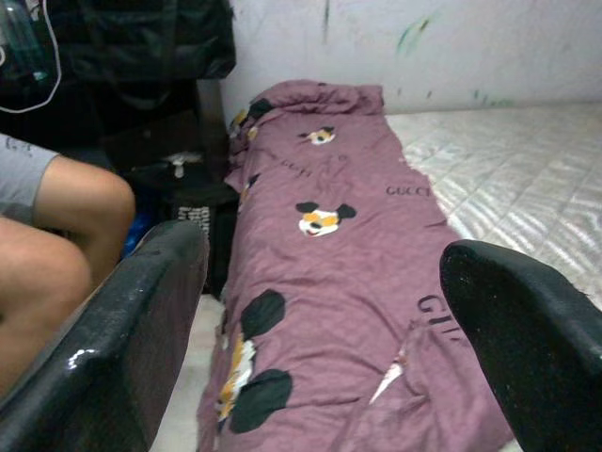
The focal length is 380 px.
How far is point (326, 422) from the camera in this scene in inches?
16.66

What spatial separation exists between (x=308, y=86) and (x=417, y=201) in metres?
0.696

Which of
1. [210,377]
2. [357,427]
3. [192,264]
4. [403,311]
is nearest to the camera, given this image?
[192,264]

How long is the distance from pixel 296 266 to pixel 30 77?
3.213 ft

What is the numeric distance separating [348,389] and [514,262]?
17.06 inches

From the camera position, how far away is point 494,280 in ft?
0.257

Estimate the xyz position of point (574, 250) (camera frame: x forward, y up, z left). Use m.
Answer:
(0.715, -0.046, -0.512)

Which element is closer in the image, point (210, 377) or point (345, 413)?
point (345, 413)

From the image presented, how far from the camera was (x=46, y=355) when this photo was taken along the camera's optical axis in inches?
2.15

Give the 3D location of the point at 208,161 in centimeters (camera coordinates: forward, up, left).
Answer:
(116.3, 19.6, 28.9)

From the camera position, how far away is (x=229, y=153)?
1431 mm

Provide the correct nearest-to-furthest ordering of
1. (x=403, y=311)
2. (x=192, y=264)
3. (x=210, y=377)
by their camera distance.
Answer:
(x=192, y=264) → (x=403, y=311) → (x=210, y=377)

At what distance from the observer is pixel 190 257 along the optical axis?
0.085 m

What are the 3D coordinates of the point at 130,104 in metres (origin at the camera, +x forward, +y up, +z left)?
(0.979, 0.311, 0.445)

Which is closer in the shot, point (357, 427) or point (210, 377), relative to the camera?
point (357, 427)

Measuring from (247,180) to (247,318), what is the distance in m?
0.510

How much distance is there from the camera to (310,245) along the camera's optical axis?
0.746m

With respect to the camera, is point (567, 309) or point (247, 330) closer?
point (567, 309)

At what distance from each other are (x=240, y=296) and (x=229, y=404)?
0.213 metres

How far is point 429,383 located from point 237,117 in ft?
3.926

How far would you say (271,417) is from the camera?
0.453 metres

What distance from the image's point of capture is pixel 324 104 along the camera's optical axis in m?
1.350

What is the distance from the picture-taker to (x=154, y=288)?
0.066 m
